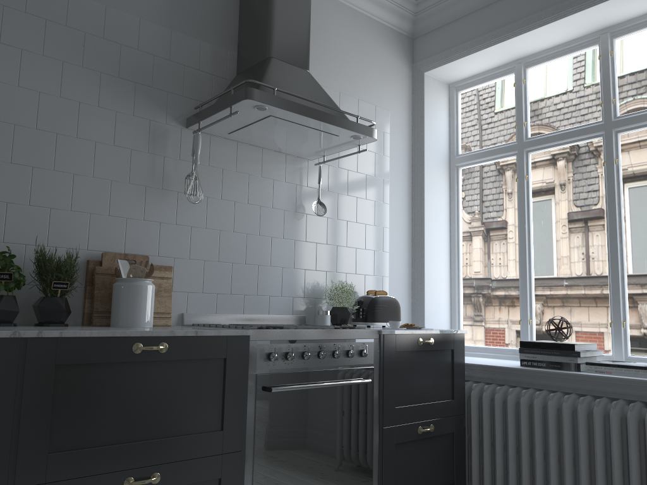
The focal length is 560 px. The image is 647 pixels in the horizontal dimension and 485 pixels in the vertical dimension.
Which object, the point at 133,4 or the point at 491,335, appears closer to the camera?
the point at 133,4

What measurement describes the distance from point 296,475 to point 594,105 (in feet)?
9.12

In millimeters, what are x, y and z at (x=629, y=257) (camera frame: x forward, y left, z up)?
(3214, -1756, -89)

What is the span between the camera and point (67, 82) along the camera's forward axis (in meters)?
2.51

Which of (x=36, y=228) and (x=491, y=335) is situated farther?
(x=491, y=335)

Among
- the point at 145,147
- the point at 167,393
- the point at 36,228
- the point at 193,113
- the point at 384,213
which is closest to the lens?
the point at 167,393

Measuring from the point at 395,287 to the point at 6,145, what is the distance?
245 cm

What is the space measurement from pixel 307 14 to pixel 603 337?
2.51m

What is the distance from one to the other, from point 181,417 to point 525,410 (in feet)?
6.07

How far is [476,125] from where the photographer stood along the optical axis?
13.5ft

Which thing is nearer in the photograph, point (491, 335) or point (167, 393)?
point (167, 393)

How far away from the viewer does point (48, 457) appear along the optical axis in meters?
1.77

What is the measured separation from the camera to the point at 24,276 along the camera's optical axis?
222 centimetres

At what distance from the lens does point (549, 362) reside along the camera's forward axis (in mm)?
3064

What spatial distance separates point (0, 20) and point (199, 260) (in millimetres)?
1352

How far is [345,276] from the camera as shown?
3.52m

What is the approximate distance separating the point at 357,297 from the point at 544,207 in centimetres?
135

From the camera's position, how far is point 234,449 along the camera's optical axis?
2.21m

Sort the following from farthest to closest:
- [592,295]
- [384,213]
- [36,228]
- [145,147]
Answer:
[384,213] > [592,295] > [145,147] > [36,228]

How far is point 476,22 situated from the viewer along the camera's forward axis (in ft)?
12.4

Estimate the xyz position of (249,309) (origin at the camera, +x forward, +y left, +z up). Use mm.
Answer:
(3039, 399, -361)

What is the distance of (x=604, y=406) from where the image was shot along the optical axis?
2720 mm

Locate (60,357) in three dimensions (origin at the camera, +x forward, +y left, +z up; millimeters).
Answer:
(1820, 853, -375)
